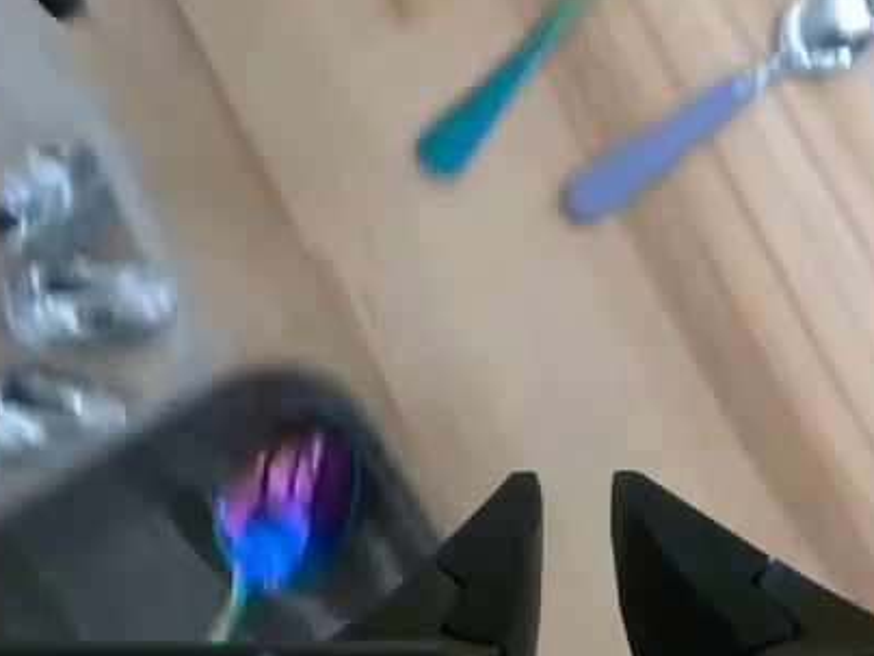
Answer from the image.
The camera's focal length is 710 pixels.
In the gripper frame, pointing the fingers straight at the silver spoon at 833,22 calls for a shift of 11.6 cm right and 9.1 cm up.
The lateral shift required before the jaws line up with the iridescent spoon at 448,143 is 3.7 cm left.
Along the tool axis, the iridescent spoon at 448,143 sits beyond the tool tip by 18.6 cm.
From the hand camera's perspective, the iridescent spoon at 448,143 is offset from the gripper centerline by 4.5 cm up.
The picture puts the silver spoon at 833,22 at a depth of 28.0 cm.
